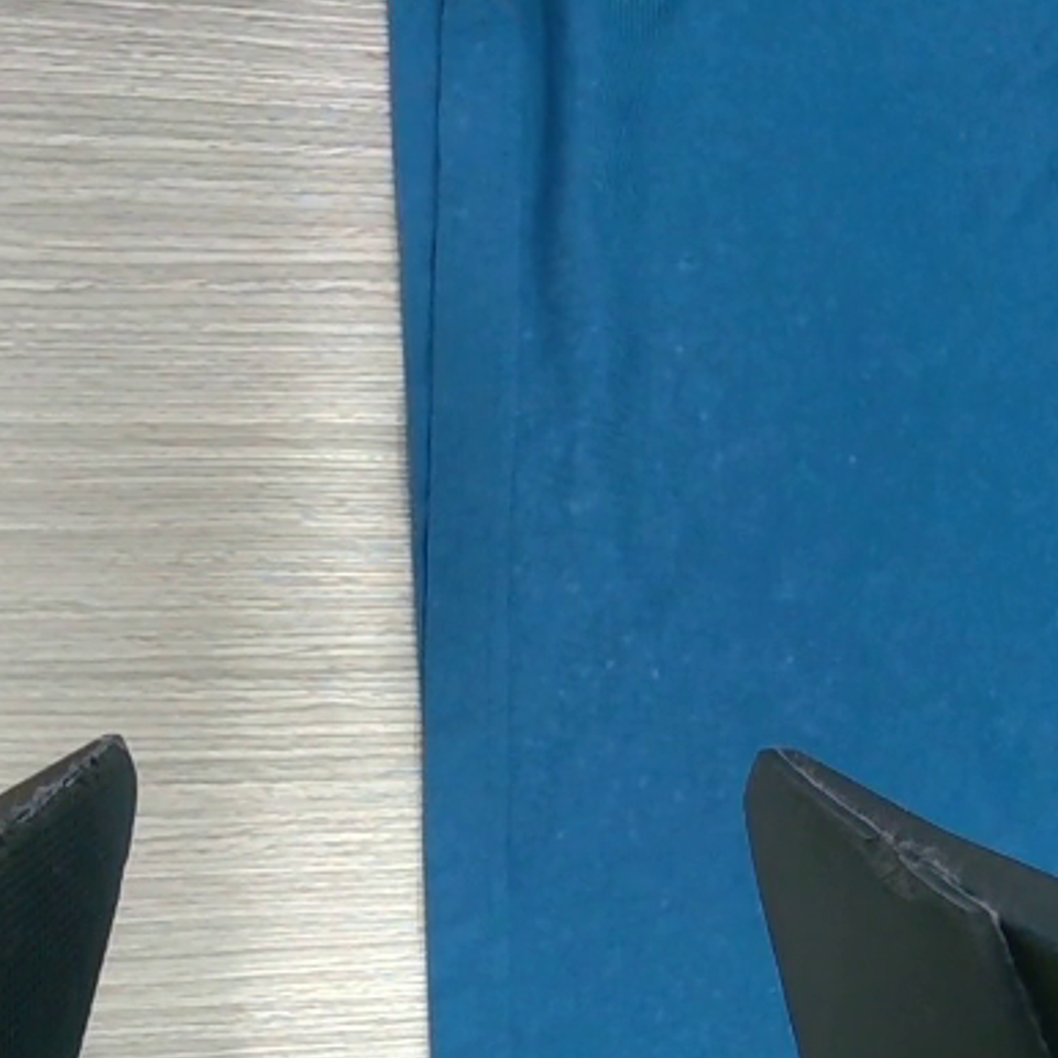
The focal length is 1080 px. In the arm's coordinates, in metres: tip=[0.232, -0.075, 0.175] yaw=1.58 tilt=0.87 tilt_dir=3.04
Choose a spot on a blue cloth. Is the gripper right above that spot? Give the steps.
Blue cloth: at (875, 330)
Spot straight below the gripper: (386, 689)
Error right in the image ≈ 0.147 m
Error up in the image ≈ 0.107 m
Image right, in the arm's axes = (cos(yaw), sin(yaw)) = (cos(1.58), sin(1.58)) = (-0.009, 1.000)
Image up, in the arm's axes = (-sin(yaw), cos(yaw)) = (-1.000, -0.009)
Move = error right × image right + error up × image up = 0.147 × (-0.009, 1.000) + 0.107 × (-1.000, -0.009) = (-0.108, 0.146) m
New position = tip + move = (0.232, -0.075) + (-0.108, 0.146) = (0.124, 0.071) m
Length of the move = √((-0.108)² + 0.146²) = 0.182 m
Lined up (within 0.02 m)? 0.182 ≥ 0.02, so no
